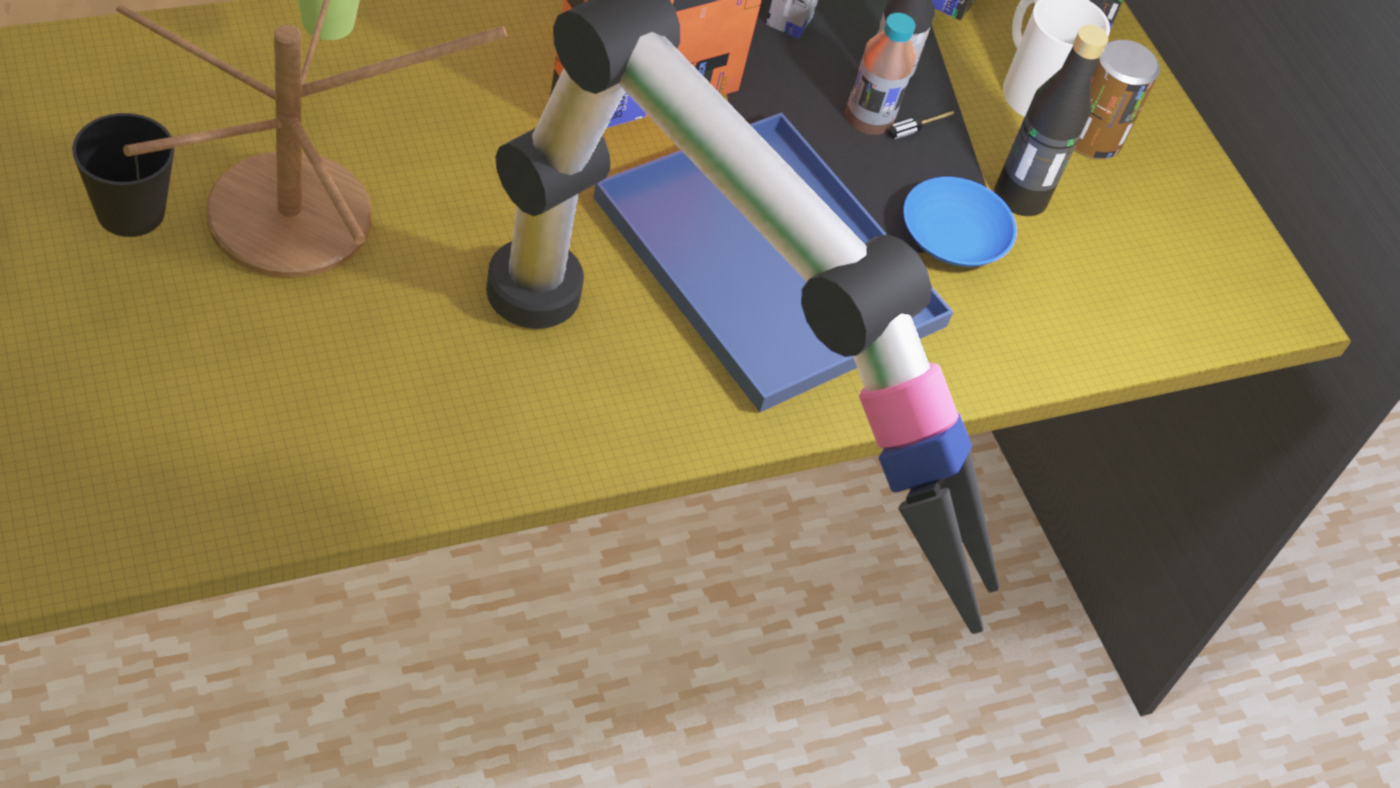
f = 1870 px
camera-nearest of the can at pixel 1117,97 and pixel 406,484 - Pixel 406,484
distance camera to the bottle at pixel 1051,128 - 1.88 m
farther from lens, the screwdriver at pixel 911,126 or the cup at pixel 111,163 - The screwdriver
